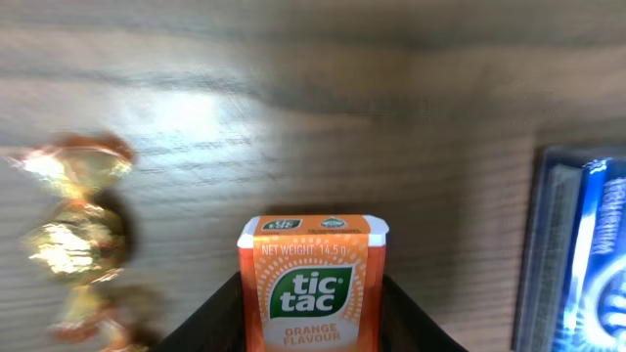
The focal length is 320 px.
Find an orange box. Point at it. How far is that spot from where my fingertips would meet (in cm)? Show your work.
Where the fingertips would meet: pixel (307, 294), depth ≈ 9.6 cm
Orange box: pixel (313, 259), depth ≈ 7.9 cm
Forward = object depth − fingertip depth = 7.9 − 9.6 = -1.7 cm
Right of the fingertips ≈ 0.2 cm
Down from the fingertips ≈ -1.5 cm
Straight-line distance = √(forward² + right² + down²) = √((-1.7)² + 0.2² + (-1.5)²) = 2.3 cm
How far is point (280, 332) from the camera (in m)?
0.082
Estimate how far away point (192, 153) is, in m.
0.102
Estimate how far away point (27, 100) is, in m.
0.096
